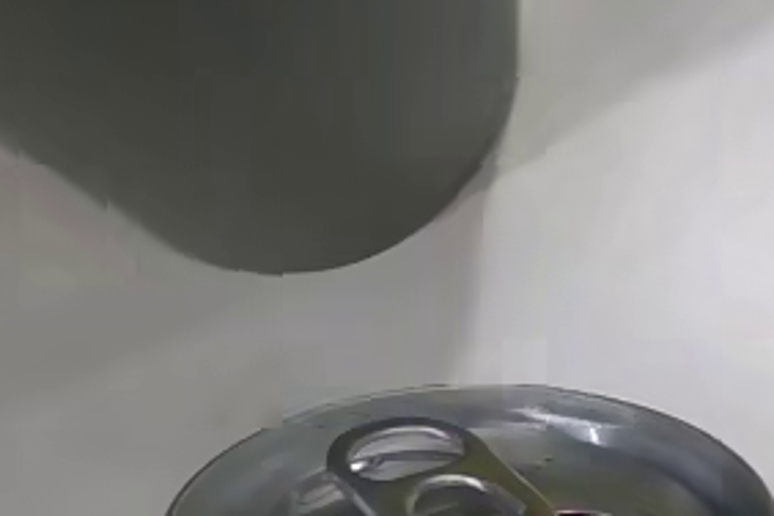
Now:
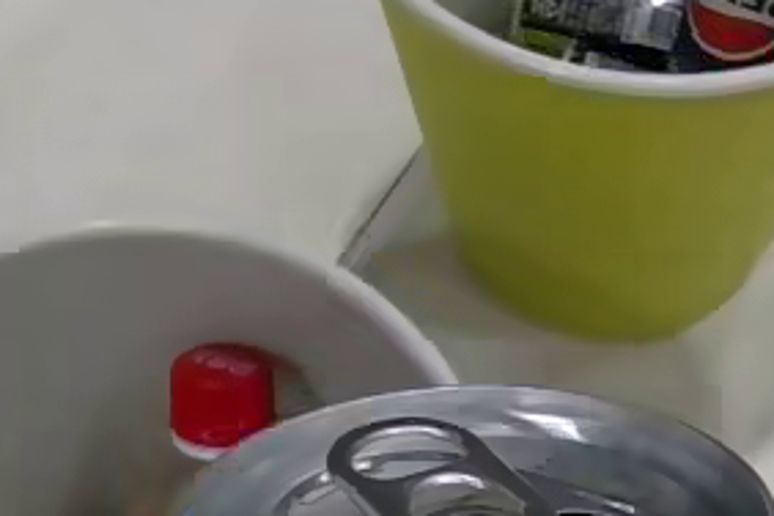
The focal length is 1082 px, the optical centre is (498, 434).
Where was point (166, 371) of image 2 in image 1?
out of view
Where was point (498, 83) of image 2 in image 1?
out of view
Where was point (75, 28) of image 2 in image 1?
out of view
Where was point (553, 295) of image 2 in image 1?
out of view
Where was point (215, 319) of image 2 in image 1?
out of view
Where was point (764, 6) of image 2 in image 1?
out of view
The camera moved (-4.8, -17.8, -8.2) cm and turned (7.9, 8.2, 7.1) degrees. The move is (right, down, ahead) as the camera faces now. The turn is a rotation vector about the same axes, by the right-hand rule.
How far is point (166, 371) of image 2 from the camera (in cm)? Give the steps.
Same point in image 1: out of view, so can't triangulate
Estimated depth ≈ 33.4 cm
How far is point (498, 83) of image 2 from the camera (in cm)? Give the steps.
Same point in image 1: out of view, so can't triangulate
Estimated depth ≈ 30.8 cm
